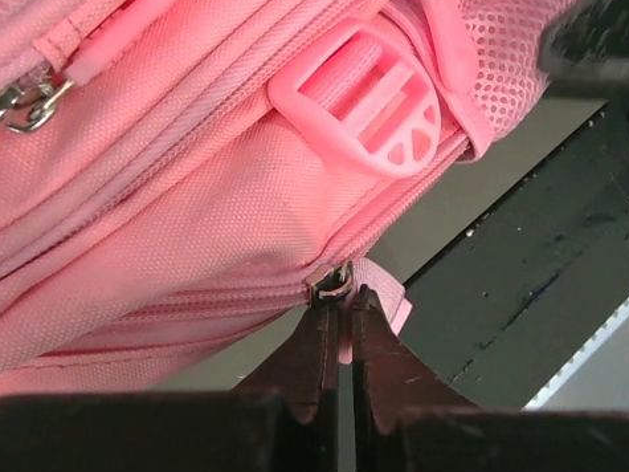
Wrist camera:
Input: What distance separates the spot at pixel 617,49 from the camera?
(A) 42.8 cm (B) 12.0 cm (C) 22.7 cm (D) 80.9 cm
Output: B
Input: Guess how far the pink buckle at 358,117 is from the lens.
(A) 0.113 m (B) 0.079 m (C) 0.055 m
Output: A
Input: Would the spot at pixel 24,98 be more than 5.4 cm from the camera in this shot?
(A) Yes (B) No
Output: A
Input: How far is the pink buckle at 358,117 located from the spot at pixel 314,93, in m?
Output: 0.011 m
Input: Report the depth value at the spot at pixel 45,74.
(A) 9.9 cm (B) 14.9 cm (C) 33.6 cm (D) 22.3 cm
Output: A
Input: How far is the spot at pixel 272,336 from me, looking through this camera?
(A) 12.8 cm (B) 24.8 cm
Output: B
